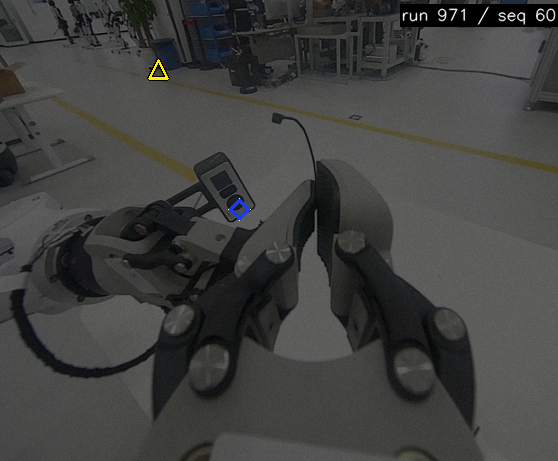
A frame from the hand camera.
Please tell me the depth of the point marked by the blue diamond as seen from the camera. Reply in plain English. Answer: Around 0.30 m.
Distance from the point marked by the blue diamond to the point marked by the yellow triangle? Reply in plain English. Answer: Somewhere around 6.02 m.
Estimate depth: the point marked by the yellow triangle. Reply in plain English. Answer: 4.96 m.
